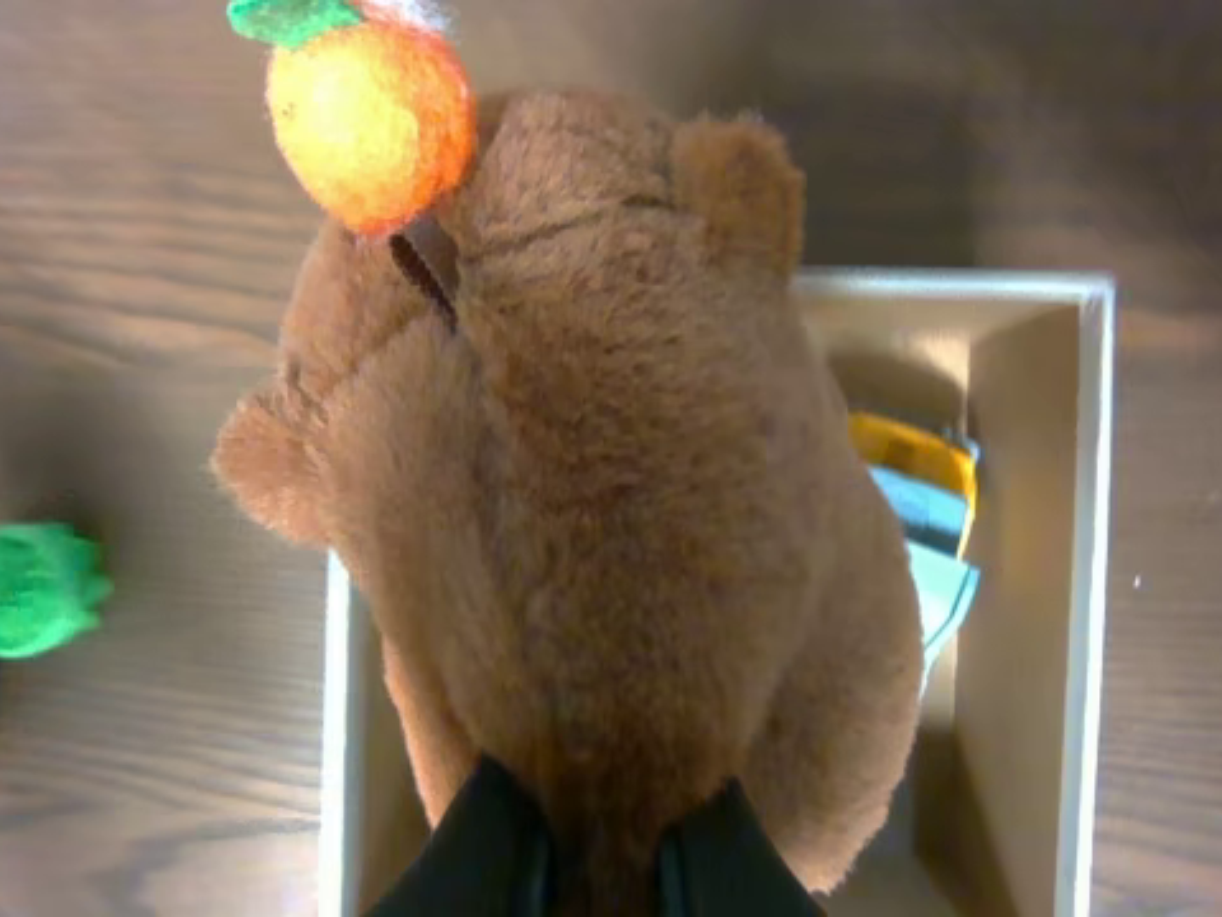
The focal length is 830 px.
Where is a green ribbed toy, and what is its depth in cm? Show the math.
Position in the image: (24, 582)
Edge pixels: (21, 526), (31, 656)
Size in the image = √((31 − 21)² + (656 − 526)²) = 130 px
Actual size ≈ 5.0 cm
Depth = focal length × actual size / size in the image = 830 × 5.0 / 130 = 31.9 cm
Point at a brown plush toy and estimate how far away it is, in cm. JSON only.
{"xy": [566, 467], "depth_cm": 8.0}
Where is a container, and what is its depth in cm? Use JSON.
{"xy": [968, 352], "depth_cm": 28.3}
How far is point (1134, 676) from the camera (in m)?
0.282
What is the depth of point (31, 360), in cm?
33.9
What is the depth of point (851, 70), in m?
0.291
